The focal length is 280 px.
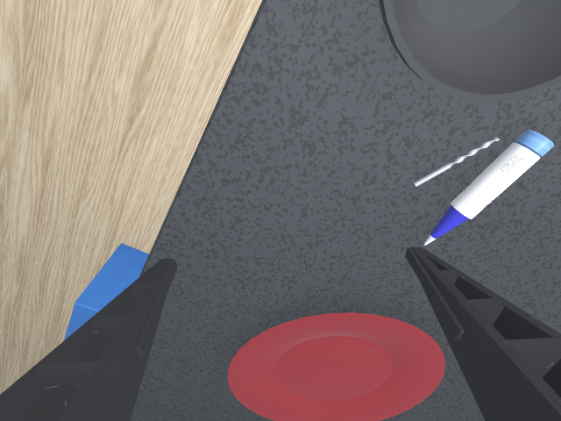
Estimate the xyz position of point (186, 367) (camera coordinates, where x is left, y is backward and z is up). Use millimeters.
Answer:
(104, -304, -172)

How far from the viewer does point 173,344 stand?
282mm

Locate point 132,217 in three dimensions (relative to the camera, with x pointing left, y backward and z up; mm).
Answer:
(598, -1120, -30)

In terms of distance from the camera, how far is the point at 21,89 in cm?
86.5

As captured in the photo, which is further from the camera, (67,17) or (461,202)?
(67,17)

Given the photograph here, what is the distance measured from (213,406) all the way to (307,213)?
1.016ft

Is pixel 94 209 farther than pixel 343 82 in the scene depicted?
Yes

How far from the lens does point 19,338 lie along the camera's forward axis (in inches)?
60.96

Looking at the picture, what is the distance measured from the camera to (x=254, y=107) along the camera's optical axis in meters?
0.160

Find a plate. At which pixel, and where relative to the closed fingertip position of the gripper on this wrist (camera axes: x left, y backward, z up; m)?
(337,368), offset (-0.057, -0.198, -0.153)

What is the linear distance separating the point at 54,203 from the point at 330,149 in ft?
4.246

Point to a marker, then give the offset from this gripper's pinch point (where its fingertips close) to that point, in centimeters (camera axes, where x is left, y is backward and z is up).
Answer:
(493,181), offset (-12.6, -6.8, 3.5)

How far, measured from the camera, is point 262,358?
27.6 centimetres

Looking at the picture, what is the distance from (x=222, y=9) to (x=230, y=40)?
0.246 feet

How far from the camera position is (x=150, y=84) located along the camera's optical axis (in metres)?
0.858

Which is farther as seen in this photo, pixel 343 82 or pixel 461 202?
pixel 461 202

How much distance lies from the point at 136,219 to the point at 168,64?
24.14 inches

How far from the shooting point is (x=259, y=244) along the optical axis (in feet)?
0.699

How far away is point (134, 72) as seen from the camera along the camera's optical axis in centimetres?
84.0
